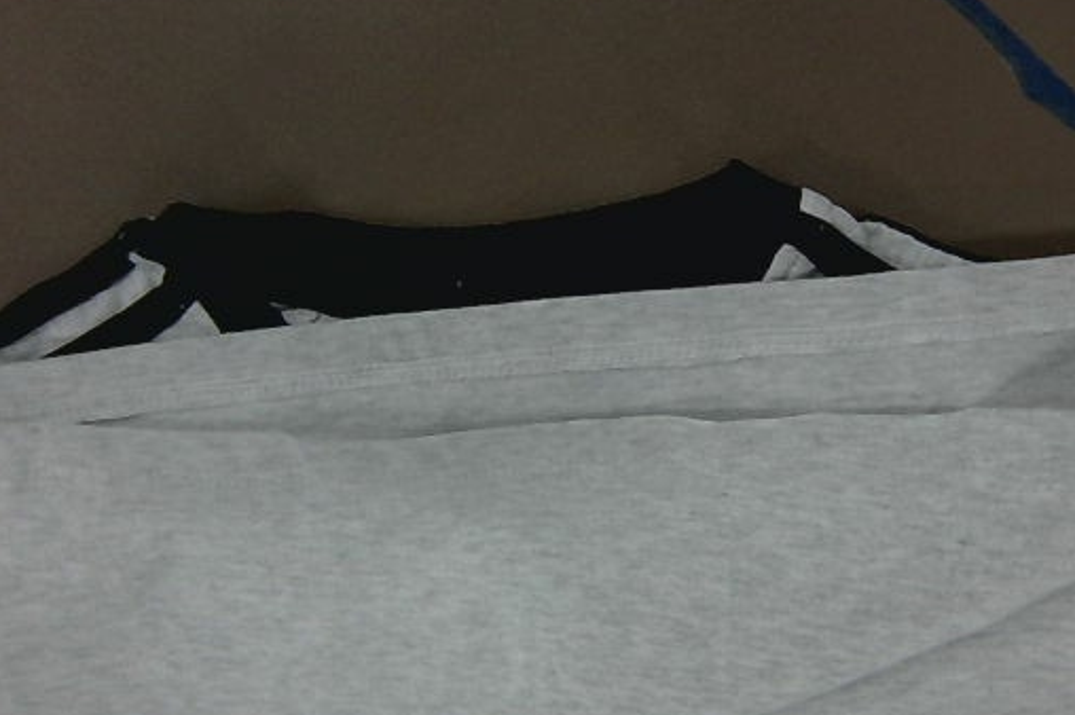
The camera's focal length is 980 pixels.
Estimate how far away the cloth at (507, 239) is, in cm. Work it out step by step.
Real span ≈ 24.1 cm
Endpoints: (35, 288), (837, 205)
Span in pixels = √((837 - 35)² + (288 - 205)²) = 806 px
Distance from the camera = focal length · real span / span in pixels = 980 · 24.1 / 806 = 29.3 cm
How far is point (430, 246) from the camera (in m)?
0.29
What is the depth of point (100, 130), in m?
0.29
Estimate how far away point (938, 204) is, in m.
0.28
